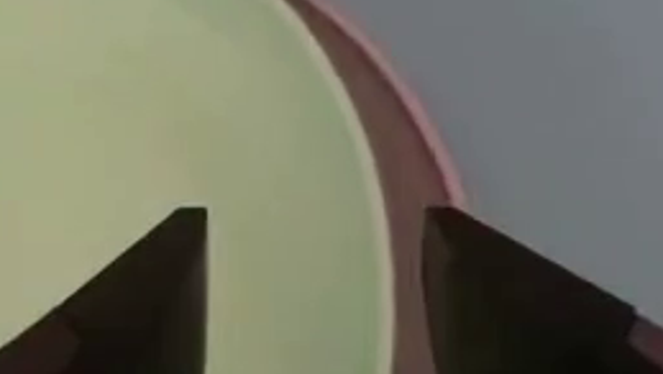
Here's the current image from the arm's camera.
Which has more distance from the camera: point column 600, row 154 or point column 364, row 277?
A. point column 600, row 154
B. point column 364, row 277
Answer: A
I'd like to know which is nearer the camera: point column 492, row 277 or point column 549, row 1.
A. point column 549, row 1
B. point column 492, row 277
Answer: B
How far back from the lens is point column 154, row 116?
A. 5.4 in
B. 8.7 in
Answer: B
